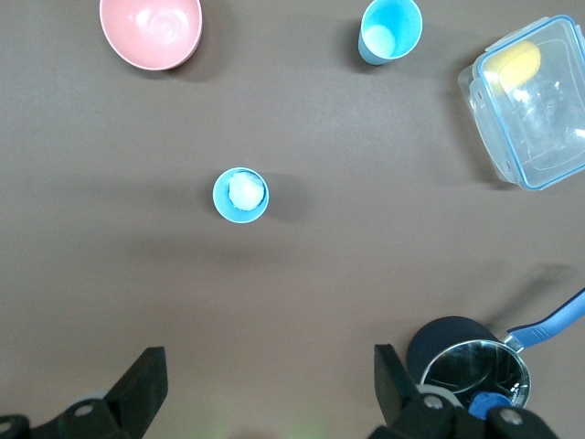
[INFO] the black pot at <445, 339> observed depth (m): 0.55
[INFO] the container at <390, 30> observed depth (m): 0.51
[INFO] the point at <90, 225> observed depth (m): 0.58
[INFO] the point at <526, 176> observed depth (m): 0.49
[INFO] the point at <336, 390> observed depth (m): 0.64
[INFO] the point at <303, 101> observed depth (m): 0.54
